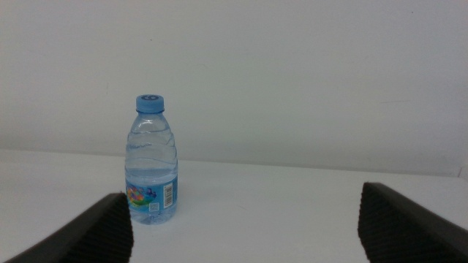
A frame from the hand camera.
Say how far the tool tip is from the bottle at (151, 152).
317 millimetres

